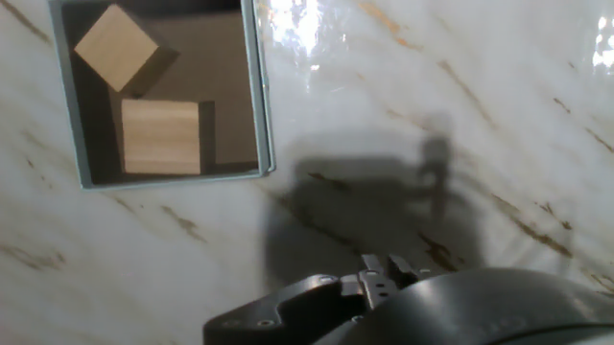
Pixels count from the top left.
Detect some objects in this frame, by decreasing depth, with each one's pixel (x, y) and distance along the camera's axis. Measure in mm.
1. gray open box: [245, 145]; 411 mm
2. wooden block: [161, 137]; 348 mm
3. wooden block: [120, 49]; 344 mm

